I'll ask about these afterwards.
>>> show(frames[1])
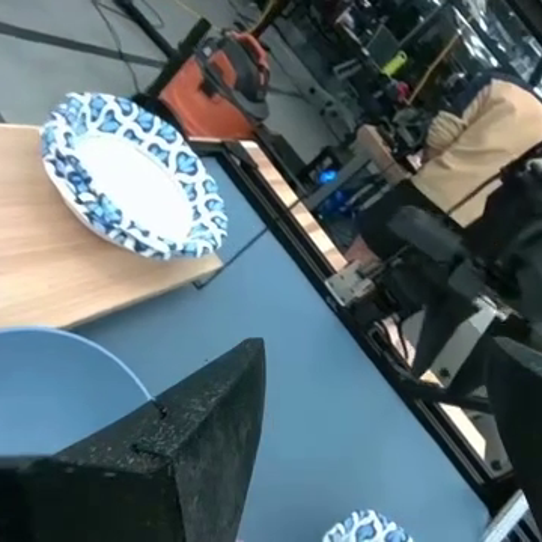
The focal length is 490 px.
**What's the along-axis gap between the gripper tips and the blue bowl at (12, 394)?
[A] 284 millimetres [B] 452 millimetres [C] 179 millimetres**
[C]

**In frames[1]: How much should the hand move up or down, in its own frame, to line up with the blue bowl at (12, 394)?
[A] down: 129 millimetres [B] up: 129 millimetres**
[A]

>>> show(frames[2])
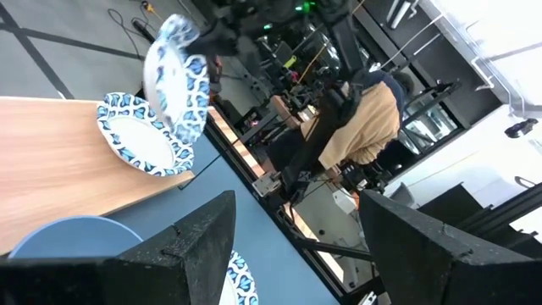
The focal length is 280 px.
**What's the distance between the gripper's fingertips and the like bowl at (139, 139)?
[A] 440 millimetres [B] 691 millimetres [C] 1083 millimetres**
[A]

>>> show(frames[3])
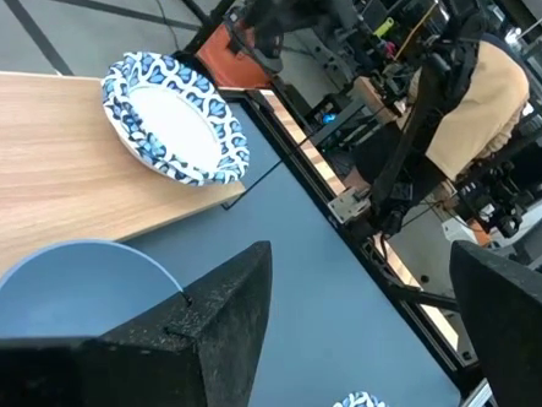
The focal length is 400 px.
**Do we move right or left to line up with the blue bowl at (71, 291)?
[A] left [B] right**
[A]

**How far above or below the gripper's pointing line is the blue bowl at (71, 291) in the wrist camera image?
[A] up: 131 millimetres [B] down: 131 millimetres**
[B]

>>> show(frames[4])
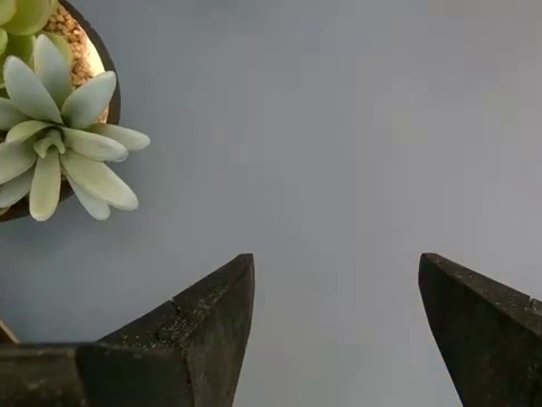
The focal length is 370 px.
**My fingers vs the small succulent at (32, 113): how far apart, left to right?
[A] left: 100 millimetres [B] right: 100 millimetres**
[A]

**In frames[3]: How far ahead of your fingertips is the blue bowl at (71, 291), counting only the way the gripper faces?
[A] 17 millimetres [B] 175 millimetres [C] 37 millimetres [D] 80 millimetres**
[B]

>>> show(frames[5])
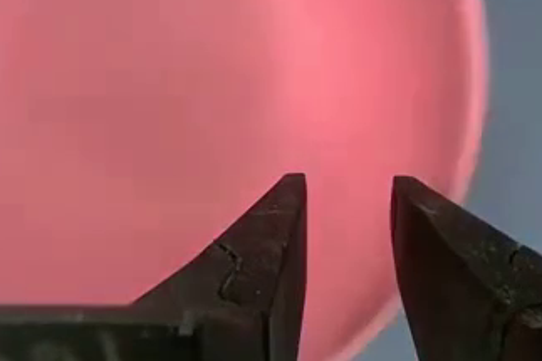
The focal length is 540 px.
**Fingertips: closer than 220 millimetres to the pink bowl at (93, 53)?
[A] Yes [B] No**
[A]

